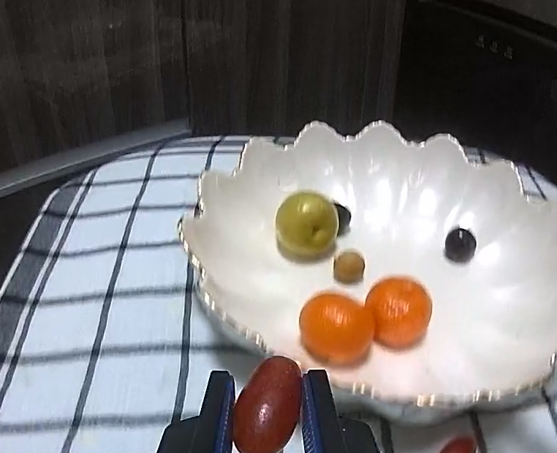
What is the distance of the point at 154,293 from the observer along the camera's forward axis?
319 mm

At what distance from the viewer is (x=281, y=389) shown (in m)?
0.11

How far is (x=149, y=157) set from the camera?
48.5 cm

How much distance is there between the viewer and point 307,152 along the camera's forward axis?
0.39 meters

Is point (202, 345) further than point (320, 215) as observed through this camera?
No

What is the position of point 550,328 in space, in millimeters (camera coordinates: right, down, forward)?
(180, 63, 252)

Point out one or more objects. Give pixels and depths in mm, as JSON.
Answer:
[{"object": "dark grape", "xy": [343, 216], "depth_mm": 366}, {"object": "checked cloth", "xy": [97, 329], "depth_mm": 289}, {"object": "long red date", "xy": [267, 407], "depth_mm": 106}, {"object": "small tan fruit", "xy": [349, 267], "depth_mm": 320}, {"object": "white scalloped bowl", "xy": [506, 227], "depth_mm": 345}, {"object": "yellow-green plum", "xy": [307, 223], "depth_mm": 328}]

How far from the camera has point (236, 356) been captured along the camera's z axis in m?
0.28

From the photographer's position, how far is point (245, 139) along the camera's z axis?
20.51 inches

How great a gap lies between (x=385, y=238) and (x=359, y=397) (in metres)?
0.19

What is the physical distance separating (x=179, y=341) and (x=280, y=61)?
0.56m

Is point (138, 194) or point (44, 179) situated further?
point (44, 179)

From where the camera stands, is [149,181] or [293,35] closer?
[149,181]

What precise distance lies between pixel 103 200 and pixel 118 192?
0.061 feet

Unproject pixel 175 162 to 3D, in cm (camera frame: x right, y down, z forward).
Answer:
(-11.0, -7.1, 47.6)

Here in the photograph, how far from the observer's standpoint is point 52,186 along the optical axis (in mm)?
619

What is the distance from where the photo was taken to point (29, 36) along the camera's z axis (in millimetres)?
491

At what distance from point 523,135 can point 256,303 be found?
55.0cm
